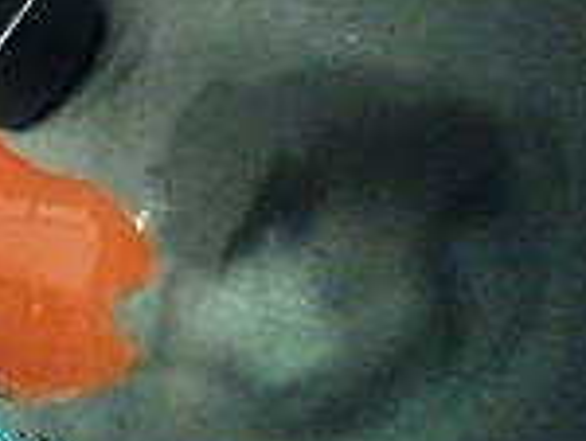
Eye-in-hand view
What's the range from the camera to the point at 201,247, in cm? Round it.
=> 20
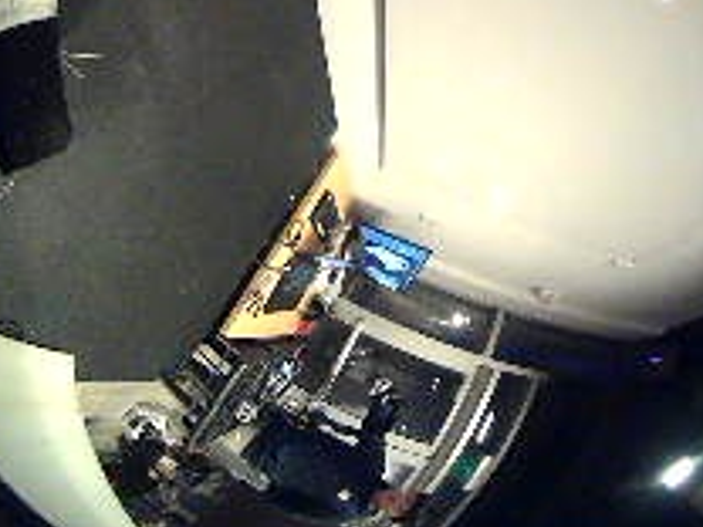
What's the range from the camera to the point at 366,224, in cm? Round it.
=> 122
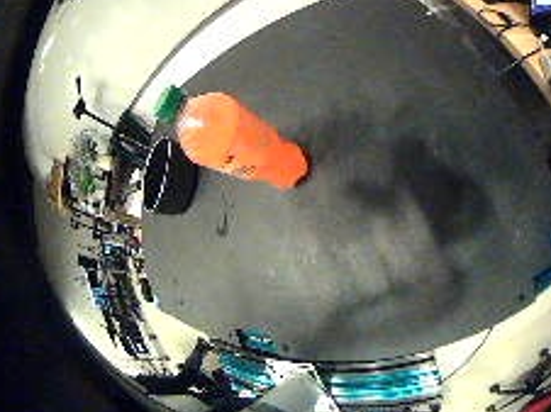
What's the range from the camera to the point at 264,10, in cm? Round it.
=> 44
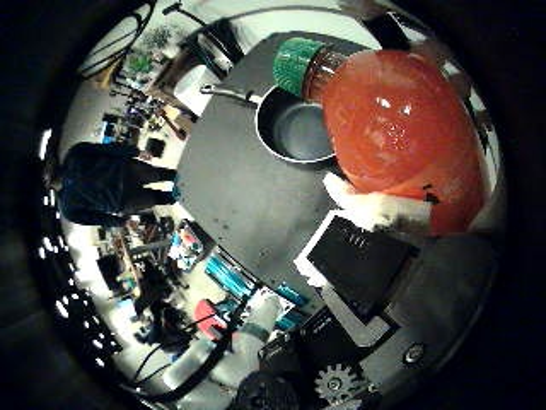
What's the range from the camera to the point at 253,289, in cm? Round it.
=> 47
